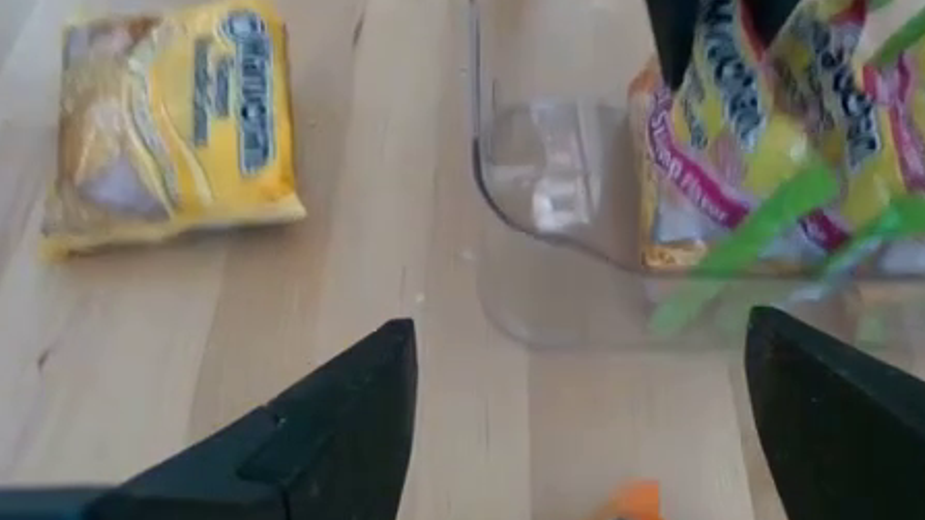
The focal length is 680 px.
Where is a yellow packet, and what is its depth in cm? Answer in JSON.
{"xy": [174, 117], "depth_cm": 30.1}
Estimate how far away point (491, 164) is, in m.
0.35
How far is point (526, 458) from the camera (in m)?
0.27
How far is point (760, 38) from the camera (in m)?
0.27
